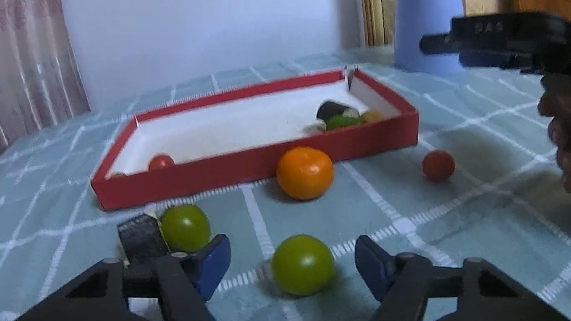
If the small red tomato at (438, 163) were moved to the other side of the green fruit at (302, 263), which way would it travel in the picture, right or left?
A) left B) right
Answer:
A) left
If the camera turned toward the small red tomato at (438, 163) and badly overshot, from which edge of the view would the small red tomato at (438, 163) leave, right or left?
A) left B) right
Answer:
A) left
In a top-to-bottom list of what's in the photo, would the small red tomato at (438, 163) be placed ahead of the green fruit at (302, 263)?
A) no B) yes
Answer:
B) yes
